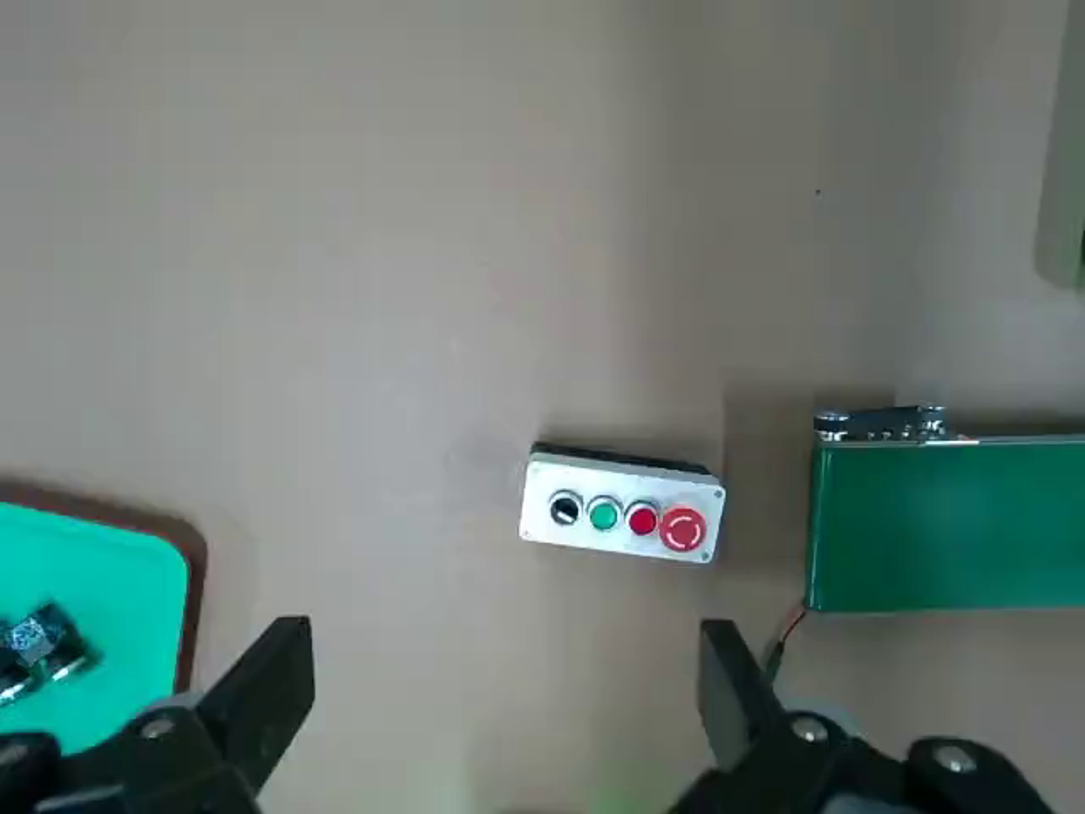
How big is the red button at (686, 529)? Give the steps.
Real size ≈ 3.8 cm
Endpoints: (660, 529), (706, 529)
Size in the image = 706 − 660 = 46 px
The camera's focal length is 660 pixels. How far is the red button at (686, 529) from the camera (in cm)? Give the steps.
Distance = focal length × real size / size in the image = 660 × 3.8 / 46 = 54.5 cm
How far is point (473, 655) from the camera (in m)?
0.666
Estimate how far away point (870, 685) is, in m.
0.671
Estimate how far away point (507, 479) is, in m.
0.628
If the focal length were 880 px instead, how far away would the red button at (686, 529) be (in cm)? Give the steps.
Distance = focal length × real size / size in the image = 880 × 3.8 / 46 = 72.7 cm
